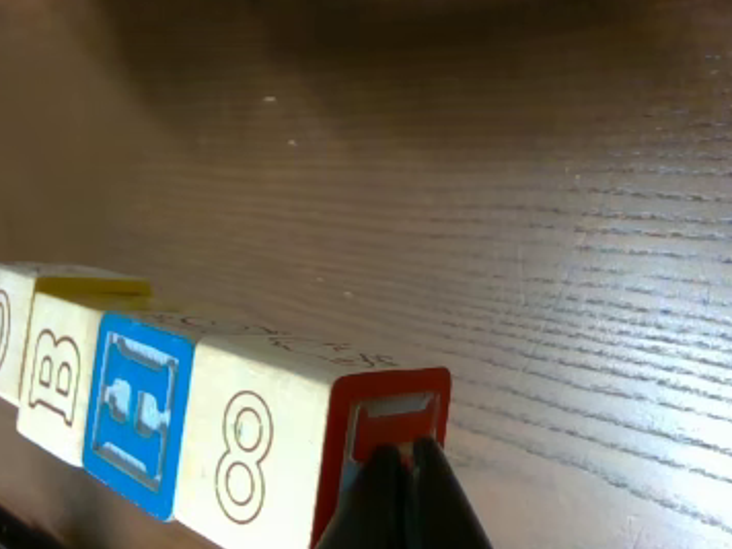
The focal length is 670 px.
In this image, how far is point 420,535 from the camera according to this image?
0.067m

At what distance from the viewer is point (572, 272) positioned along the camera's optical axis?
0.185m

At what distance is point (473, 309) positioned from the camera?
20.9 cm

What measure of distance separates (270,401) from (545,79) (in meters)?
0.121

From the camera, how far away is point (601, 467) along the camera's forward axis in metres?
0.198

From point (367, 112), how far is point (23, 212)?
0.270 metres

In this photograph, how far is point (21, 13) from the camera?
0.331 m

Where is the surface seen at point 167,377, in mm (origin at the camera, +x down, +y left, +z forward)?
(16, 32, 109)

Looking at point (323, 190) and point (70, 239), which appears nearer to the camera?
point (323, 190)

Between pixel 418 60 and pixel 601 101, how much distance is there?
5.7cm

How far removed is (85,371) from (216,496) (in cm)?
4.1

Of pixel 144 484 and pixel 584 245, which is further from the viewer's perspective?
pixel 584 245

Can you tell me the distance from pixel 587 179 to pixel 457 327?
6.6 cm

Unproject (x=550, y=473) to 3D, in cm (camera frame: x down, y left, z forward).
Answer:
(6.3, -5.8, 21.0)

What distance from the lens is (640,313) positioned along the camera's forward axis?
0.176 metres

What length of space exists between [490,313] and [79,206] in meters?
0.241

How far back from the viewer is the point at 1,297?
151 mm

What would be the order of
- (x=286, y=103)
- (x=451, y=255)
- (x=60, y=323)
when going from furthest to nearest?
(x=286, y=103) > (x=451, y=255) > (x=60, y=323)

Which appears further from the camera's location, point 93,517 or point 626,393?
point 93,517

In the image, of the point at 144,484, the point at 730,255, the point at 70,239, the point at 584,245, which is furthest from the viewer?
the point at 70,239

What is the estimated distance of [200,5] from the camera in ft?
0.812

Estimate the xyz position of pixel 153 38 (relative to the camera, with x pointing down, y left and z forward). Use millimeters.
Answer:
(-97, 86, 271)

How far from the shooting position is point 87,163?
1.087 feet
